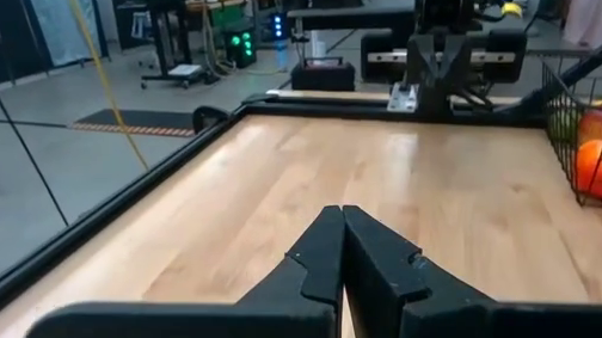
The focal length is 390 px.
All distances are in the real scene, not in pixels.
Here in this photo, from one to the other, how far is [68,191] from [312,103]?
86.97 inches

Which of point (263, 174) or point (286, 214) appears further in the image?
point (263, 174)

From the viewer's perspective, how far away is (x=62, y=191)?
2428 millimetres

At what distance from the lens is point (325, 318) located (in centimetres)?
3.5

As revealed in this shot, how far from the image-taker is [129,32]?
215.96 inches

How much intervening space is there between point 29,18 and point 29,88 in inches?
40.60

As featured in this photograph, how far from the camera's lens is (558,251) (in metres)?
0.368

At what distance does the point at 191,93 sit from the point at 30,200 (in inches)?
86.98

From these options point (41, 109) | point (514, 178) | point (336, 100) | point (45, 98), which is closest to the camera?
point (514, 178)

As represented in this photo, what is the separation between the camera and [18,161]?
2.914m

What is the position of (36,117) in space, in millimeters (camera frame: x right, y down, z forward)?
(-2647, -514, 3871)

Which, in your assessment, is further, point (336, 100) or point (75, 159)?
point (75, 159)

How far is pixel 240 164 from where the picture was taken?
59.1cm

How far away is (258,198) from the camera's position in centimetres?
49.6

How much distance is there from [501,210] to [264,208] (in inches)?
10.82

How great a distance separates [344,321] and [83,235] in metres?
0.308

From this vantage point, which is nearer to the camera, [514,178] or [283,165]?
[514,178]

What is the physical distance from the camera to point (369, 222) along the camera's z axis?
0.308ft

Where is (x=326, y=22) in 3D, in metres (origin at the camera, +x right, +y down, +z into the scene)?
(0.089, -0.506, 1.322)

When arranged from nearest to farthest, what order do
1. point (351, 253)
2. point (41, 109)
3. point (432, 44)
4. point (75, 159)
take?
point (351, 253) → point (432, 44) → point (75, 159) → point (41, 109)

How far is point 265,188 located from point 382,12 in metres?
0.935

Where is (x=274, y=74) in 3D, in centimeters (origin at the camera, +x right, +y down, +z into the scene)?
(-33.0, -116.5, 477.0)

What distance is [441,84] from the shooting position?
15.93 inches
